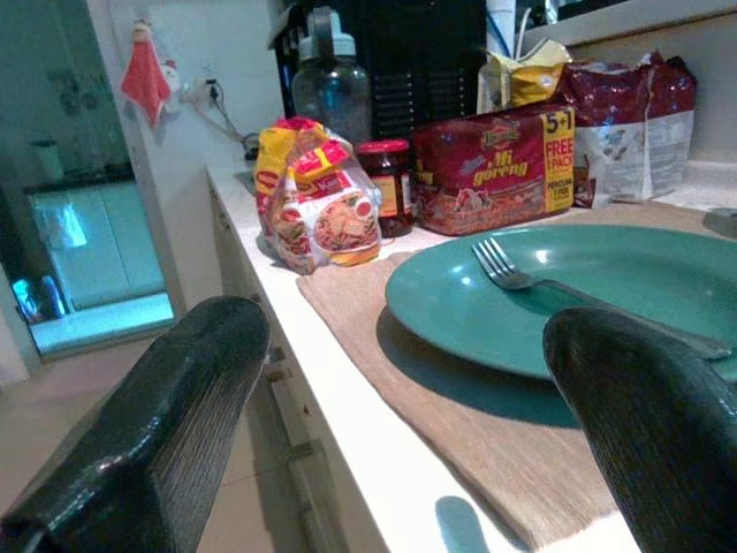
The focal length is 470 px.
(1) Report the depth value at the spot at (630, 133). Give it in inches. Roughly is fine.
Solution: 21
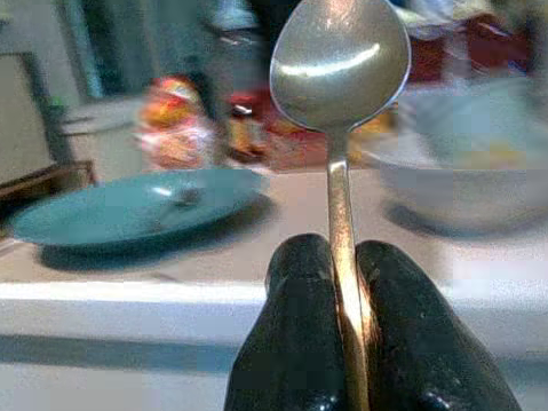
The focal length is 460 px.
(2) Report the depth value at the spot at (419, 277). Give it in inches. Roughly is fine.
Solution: 3
